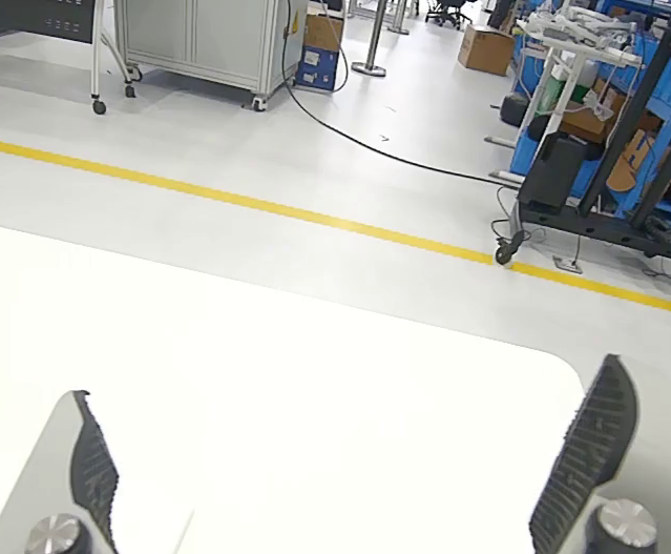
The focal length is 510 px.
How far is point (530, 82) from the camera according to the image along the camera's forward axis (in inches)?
183.99

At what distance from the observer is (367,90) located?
4375mm

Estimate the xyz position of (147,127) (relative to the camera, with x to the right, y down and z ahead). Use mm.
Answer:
(-1032, -823, 2887)

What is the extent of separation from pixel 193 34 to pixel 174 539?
357.6cm

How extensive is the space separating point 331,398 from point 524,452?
0.514 feet

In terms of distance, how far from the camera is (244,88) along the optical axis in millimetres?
3497

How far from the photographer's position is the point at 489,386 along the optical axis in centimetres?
44.0

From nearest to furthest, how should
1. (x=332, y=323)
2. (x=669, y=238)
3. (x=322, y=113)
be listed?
(x=332, y=323)
(x=669, y=238)
(x=322, y=113)

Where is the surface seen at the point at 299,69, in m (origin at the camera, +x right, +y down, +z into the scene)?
(-0.280, -1.638, 4.318)

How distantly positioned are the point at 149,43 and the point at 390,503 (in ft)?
12.026

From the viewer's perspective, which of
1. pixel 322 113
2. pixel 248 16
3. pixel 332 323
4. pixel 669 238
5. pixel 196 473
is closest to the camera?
pixel 196 473

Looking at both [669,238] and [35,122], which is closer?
[669,238]

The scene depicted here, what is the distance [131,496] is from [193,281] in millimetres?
238

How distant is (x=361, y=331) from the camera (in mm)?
468

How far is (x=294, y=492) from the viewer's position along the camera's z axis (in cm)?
31.7

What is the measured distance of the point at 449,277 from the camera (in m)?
2.104

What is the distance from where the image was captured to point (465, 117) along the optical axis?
13.934ft

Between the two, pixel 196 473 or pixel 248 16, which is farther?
pixel 248 16

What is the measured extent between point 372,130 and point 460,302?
194.3cm

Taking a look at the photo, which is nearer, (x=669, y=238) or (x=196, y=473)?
(x=196, y=473)

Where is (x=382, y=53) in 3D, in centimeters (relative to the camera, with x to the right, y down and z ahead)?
(48.8, -226.4, 558.9)

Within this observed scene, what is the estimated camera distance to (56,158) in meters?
2.391

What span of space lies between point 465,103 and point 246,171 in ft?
8.802
